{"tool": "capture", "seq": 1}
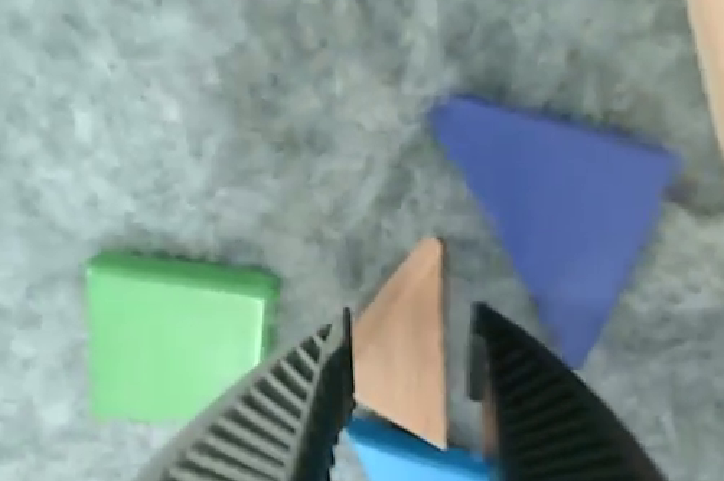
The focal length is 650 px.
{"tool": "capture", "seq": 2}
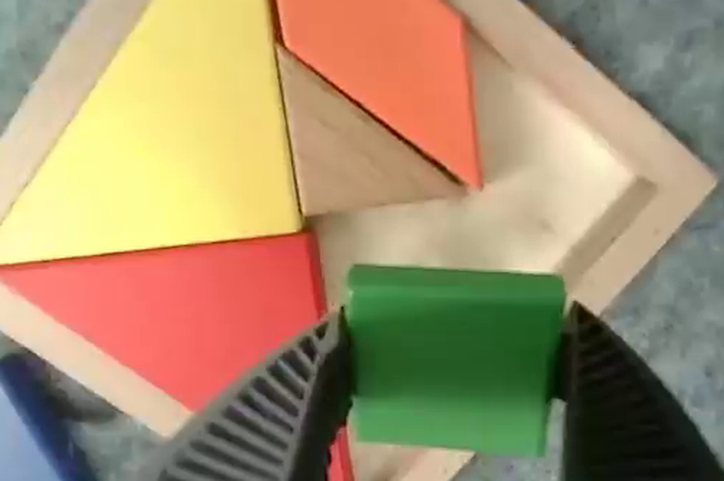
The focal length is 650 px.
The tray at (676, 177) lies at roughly 13 cm from the camera.
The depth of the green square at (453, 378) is 11 cm.
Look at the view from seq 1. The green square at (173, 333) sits 12 cm from the camera.
